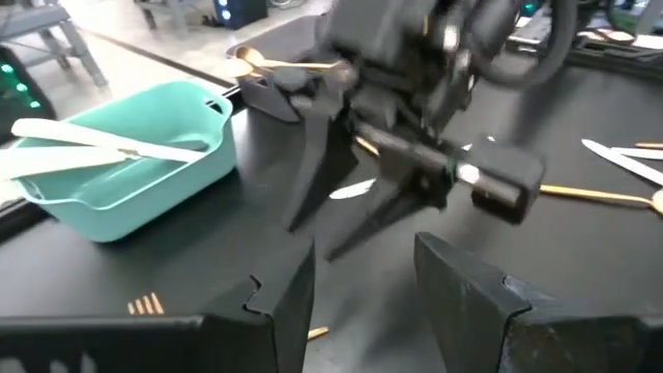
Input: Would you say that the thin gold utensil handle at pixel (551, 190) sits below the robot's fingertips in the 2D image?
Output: no
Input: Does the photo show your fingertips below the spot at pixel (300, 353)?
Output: no
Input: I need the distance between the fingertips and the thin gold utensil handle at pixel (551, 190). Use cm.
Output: 34.0 cm
